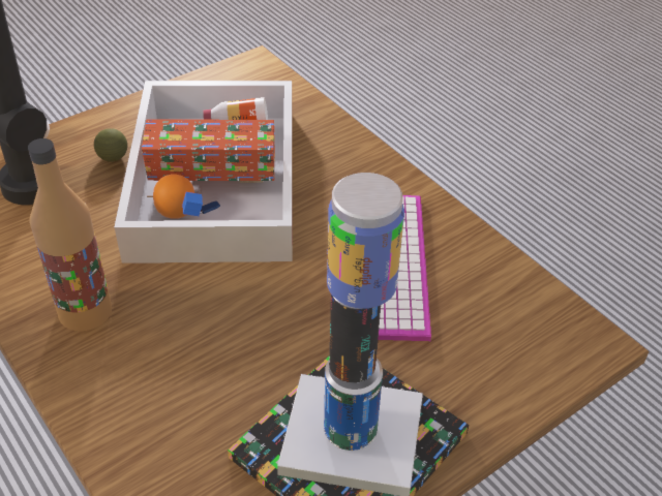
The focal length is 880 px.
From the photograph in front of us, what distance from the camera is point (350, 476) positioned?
1.036m

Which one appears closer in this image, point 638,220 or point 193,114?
point 193,114

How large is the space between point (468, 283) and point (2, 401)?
117.6 centimetres

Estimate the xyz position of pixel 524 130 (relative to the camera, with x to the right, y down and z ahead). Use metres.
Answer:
(0.602, -0.364, 2.717)

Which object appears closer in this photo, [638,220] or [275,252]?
[275,252]

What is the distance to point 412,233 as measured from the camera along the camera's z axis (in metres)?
1.375

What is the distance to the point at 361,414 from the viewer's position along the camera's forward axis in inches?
39.63

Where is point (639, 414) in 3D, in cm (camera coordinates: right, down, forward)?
(69.4, 37.6, 196.7)

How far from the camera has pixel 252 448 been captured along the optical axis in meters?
1.086

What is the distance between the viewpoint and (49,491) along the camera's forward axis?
1807 millimetres

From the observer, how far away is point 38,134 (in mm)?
1368

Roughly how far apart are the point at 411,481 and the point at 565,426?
1010 millimetres

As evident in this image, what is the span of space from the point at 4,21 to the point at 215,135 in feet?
1.131

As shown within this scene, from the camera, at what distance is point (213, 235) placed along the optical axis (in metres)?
1.305

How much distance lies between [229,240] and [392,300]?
0.261 meters

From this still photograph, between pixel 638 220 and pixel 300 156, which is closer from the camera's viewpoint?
pixel 300 156

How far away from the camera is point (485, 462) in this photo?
1102mm
